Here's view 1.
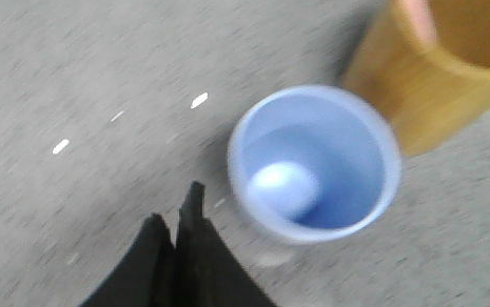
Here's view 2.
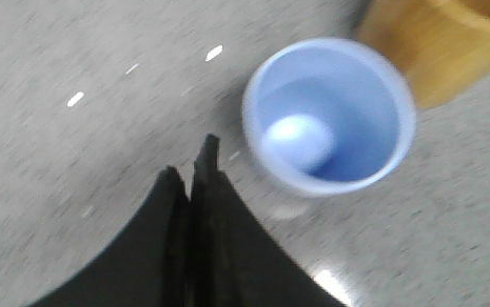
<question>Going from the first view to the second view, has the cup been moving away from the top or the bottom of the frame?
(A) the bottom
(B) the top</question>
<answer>A</answer>
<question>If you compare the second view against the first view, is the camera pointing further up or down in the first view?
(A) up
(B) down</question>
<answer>A</answer>
